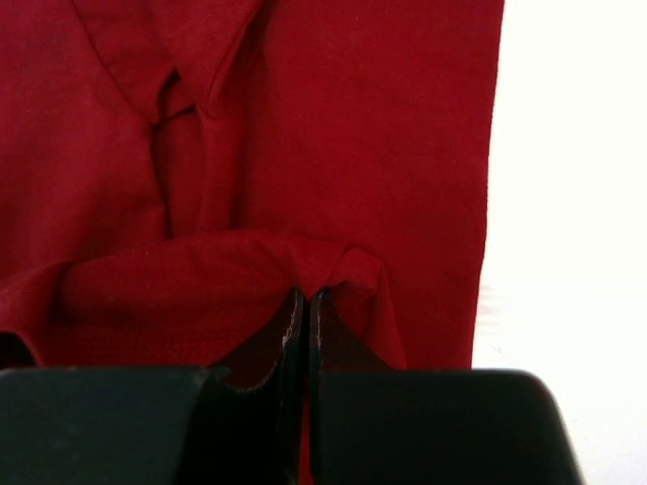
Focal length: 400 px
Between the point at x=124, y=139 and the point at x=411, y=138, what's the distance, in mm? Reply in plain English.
The point at x=124, y=139 and the point at x=411, y=138 are 106 mm apart.

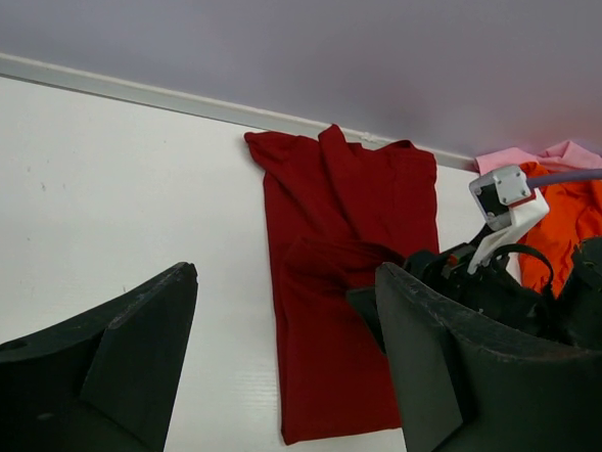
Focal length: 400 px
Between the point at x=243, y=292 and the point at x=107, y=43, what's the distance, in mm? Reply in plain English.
The point at x=243, y=292 and the point at x=107, y=43 are 338 mm apart.

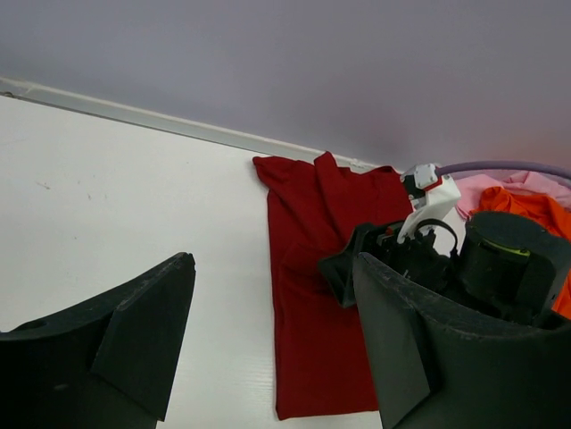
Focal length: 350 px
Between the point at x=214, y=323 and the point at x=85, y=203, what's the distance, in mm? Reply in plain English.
The point at x=214, y=323 and the point at x=85, y=203 are 231 mm apart.

